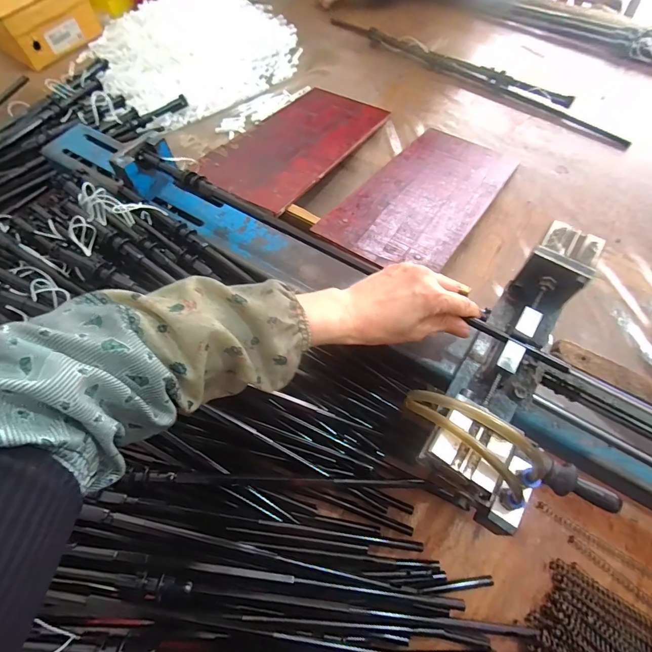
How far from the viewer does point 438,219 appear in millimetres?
515

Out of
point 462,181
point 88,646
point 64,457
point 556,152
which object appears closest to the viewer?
point 64,457

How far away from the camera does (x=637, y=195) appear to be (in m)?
0.594

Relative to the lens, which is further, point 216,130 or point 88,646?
point 216,130

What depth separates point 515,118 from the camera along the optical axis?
2.294 feet

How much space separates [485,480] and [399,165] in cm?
49.8

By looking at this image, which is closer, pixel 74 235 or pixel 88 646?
pixel 88 646

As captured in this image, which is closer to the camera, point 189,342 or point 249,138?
point 189,342

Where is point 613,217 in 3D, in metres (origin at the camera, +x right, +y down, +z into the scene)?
(0.444, -0.167, 0.577)

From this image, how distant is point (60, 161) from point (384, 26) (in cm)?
73.2

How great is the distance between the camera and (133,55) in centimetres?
79.1

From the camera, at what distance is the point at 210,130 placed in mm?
716

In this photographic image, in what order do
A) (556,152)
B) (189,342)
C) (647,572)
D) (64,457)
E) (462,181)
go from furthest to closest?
1. (556,152)
2. (462,181)
3. (647,572)
4. (189,342)
5. (64,457)

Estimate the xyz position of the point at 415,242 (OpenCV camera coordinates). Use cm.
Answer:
(11.6, -10.9, 48.6)

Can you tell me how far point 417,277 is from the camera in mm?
320

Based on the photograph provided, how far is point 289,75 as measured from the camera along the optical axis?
2.573 feet

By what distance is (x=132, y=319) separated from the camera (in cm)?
23.0

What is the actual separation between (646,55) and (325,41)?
2.103ft

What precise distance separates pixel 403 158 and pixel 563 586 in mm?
600

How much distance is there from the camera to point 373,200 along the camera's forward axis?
1.753 feet

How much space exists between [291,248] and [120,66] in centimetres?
69.2

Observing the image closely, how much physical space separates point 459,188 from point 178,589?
604mm

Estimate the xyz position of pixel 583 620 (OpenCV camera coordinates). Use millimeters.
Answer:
(252, 288, 366)
